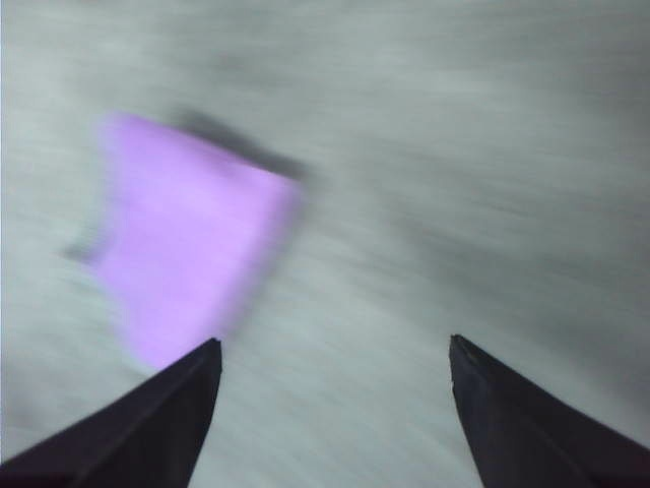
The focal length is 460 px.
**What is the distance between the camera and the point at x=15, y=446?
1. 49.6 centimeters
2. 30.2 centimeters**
2. 30.2 centimeters

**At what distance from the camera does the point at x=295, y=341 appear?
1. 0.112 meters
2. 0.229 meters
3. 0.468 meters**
2. 0.229 meters

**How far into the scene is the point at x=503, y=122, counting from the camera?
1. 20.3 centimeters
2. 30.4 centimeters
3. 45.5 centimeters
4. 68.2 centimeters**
1. 20.3 centimeters

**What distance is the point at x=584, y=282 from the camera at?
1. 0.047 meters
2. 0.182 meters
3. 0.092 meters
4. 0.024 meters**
2. 0.182 meters

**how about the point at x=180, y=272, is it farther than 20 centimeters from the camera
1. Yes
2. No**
1. Yes

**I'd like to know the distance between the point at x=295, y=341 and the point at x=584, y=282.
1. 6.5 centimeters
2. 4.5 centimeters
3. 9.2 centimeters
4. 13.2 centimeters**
4. 13.2 centimeters

